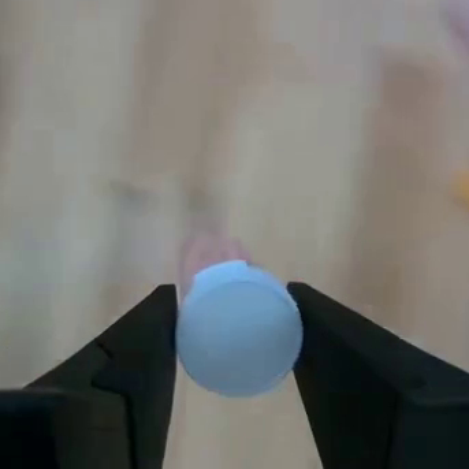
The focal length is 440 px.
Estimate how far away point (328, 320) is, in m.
0.08
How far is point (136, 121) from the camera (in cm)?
31.9
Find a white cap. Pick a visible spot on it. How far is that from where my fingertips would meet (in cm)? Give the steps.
Where the fingertips would meet: pixel (231, 304), depth ≈ 11.0 cm
White cap: pixel (238, 320), depth ≈ 8.8 cm
Forward = object depth - fingertip depth = 8.8 - 11.0 = -2.2 cm
Right of the fingertips ≈ 0.0 cm
Down from the fingertips ≈ 0.0 cm
Distance = √(forward² + right² + down²) = √((-2.2)² + 0.0² + 0.0²) = 2.2 cm
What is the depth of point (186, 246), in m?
0.31
